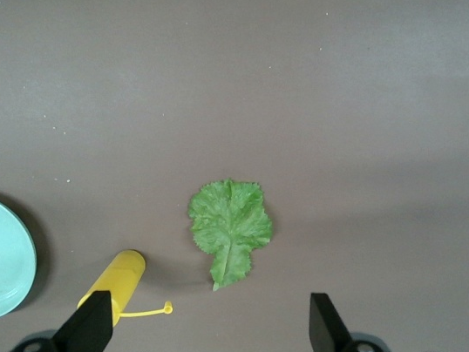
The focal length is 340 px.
<question>If this photo were flipped top to bottom, which half would the yellow squeeze bottle at [121, 276] appear in, left or right?</question>
<answer>left</answer>
<question>Were this image turned on its side clockwise, would the leaf be shown below or above the yellow squeeze bottle at [121, 276]?</question>
<answer>below</answer>
